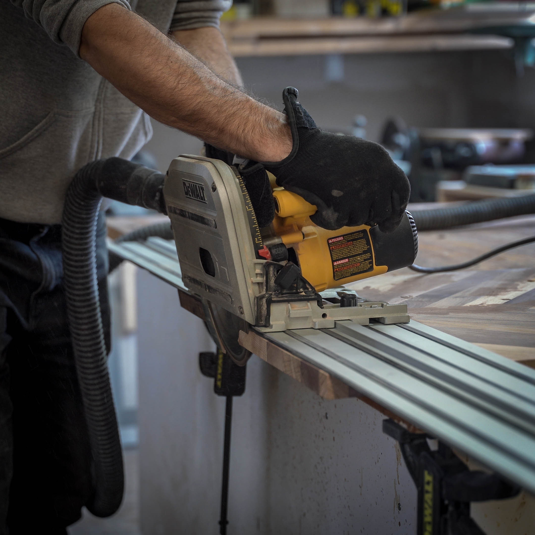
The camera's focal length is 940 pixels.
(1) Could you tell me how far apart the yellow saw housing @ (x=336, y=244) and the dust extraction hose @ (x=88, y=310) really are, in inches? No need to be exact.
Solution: 14 in
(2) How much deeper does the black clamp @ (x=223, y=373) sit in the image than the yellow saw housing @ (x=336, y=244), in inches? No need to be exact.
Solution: 7 in
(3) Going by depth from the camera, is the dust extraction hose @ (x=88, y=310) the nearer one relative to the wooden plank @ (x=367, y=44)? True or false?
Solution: true
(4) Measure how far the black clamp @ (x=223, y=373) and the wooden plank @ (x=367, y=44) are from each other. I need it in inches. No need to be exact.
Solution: 69 in
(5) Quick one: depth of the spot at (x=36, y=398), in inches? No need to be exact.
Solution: 49 in
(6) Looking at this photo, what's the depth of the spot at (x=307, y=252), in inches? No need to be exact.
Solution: 39 in
